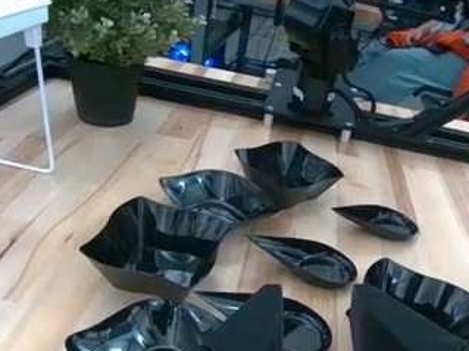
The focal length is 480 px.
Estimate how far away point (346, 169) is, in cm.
57.5
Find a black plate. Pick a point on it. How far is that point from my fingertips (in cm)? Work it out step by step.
Where the fingertips would meet: pixel (320, 309), depth ≈ 11.0 cm
Black plate: pixel (310, 259), depth ≈ 40.0 cm
Ahead = object depth − fingertip depth = 40.0 − 11.0 = 29.0 cm
Right of the fingertips ≈ 1.9 cm
Down from the fingertips ≈ 0.8 cm
Distance = √(ahead² + right² + down²) = √(29.0² + 1.9² + 0.8²) = 29.1 cm
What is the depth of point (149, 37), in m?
0.472
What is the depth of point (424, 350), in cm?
7.3
